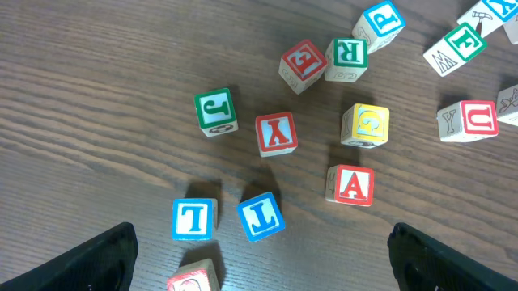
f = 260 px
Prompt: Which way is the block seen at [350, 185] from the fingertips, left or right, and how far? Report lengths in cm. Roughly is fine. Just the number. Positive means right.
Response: 7

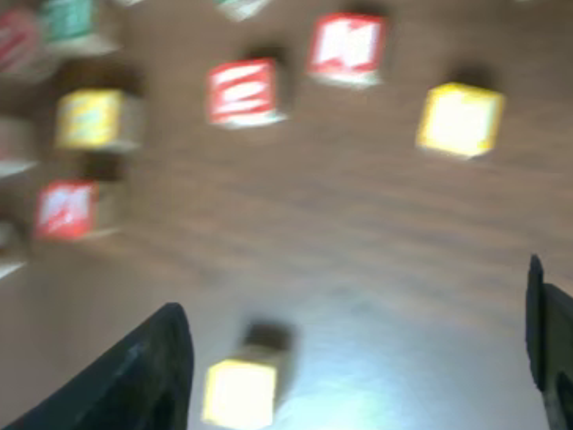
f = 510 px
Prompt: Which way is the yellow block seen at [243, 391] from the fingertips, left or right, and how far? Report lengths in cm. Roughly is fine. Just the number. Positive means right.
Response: -5

